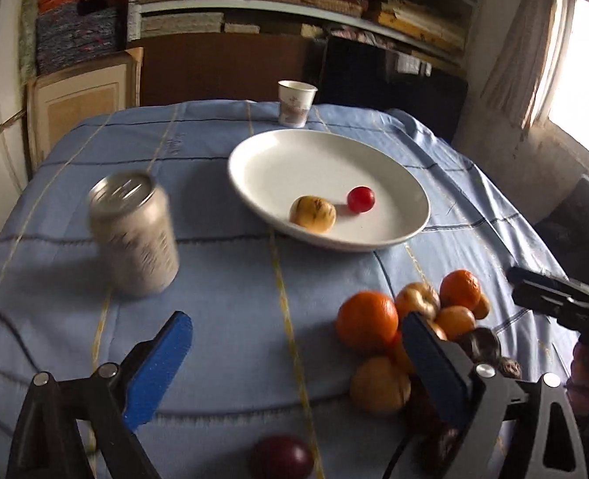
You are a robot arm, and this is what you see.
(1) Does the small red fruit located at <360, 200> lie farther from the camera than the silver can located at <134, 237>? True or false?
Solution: True.
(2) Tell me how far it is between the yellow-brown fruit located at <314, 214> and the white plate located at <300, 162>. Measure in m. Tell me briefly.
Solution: Approximately 0.169 m.
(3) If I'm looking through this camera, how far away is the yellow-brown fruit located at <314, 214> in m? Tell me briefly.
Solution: 0.242 m from the camera.
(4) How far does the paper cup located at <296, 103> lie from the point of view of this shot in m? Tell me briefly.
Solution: Somewhere near 0.461 m.
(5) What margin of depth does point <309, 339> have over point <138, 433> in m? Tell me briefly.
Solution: Roughly 0.080 m farther from the camera.
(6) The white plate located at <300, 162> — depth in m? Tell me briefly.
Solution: 0.385 m, roughly.
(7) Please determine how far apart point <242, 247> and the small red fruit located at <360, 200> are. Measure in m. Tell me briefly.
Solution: That's roughly 0.144 m.
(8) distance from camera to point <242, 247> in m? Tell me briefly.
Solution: Depth: 0.260 m.
